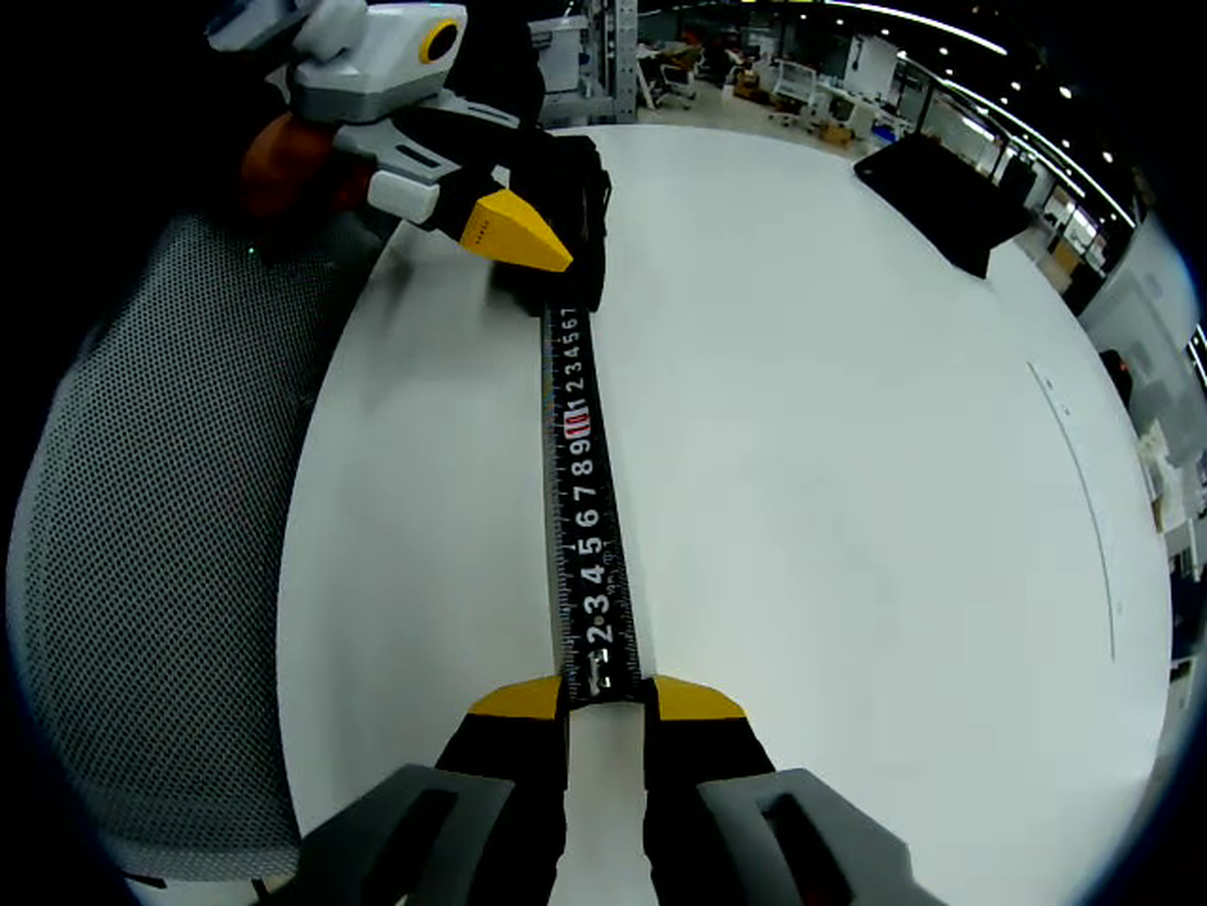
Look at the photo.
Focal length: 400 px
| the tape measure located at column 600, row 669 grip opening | 2.4 centimetres. |
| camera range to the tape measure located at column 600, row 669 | 10.7 centimetres. |
